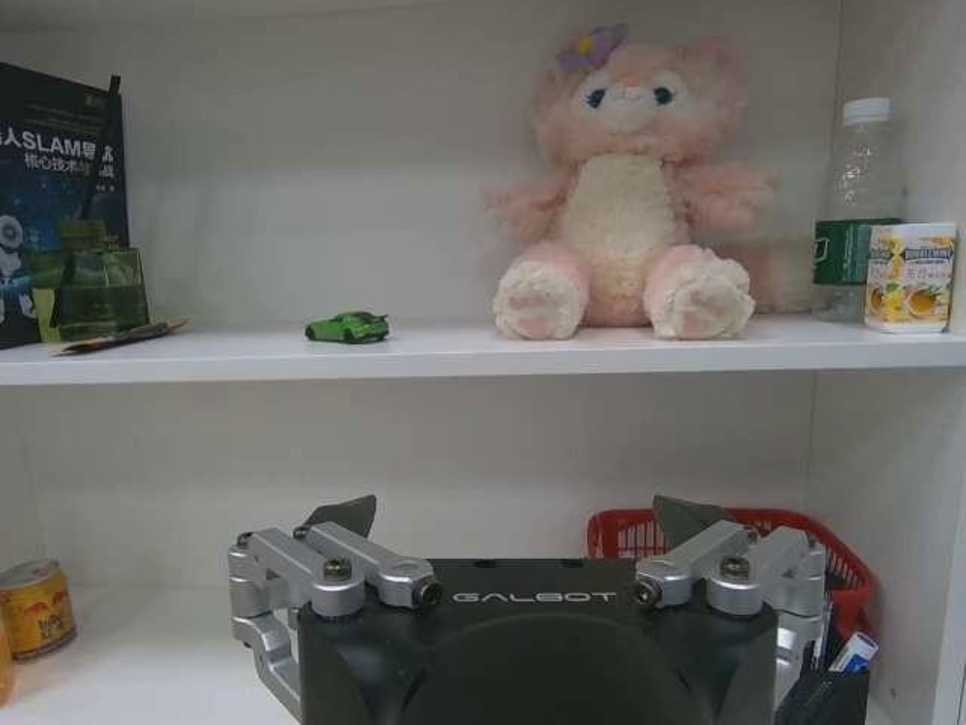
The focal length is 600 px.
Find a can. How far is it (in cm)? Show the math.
Location: (33, 609)
Endpoints: (26, 564), (48, 652)
Size in pixels = √((48 - 26)² + (652 - 564)²) = 91 px
Real size ≈ 9.8 cm
Depth = focal length × real size / size in pixels = 600 × 9.8 / 91 = 64.6 cm
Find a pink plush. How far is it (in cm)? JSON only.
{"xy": [627, 188], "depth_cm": 50.8}
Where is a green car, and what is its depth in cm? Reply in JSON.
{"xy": [349, 327], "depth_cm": 48.7}
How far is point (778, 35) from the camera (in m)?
0.582
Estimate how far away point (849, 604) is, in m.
0.514
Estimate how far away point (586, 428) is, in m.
0.684
